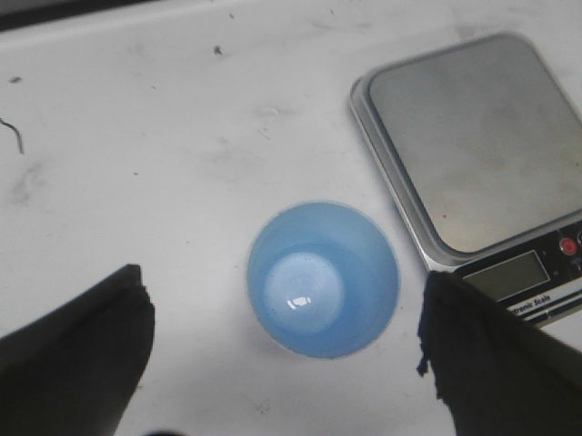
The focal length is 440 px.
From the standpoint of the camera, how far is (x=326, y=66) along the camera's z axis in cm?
34.7

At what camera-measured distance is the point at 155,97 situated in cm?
32.5

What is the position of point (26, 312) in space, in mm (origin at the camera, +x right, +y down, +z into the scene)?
(-159, 69, 270)

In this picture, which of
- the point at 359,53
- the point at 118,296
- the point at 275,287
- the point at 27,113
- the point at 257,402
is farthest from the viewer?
the point at 359,53

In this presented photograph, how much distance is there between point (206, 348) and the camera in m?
0.273

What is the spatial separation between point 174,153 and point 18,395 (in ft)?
0.845

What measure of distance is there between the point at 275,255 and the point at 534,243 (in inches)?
6.55

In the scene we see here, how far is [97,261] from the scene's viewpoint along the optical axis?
28.4cm

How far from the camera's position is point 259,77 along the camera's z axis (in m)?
0.339

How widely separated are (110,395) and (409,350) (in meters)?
0.229

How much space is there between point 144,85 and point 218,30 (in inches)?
2.92

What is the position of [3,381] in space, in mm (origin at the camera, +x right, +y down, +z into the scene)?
(-40, 25, 62)

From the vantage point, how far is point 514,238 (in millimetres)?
277

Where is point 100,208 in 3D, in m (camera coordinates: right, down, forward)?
(-0.126, 0.007, 0.295)

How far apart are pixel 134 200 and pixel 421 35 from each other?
10.19 inches

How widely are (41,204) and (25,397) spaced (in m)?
0.258

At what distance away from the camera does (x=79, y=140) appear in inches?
12.16

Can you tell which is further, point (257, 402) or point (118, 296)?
point (257, 402)

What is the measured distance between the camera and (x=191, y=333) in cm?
27.4

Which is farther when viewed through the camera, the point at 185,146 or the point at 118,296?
the point at 185,146

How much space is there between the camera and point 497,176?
0.288 meters

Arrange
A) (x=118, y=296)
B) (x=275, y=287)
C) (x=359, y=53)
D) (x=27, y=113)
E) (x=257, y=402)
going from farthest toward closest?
(x=359, y=53)
(x=27, y=113)
(x=275, y=287)
(x=257, y=402)
(x=118, y=296)

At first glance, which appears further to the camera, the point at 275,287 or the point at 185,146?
the point at 185,146
